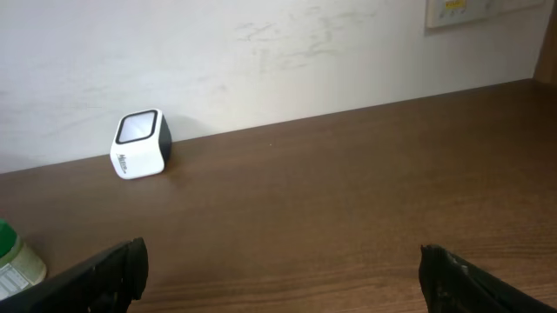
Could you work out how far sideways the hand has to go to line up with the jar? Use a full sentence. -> The horizontal offset in the image from the tool tip to the jar is 28.2 cm left.
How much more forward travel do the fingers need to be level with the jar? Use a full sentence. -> The fingertips would draw level with the jar after a forward move of 15.8 cm.
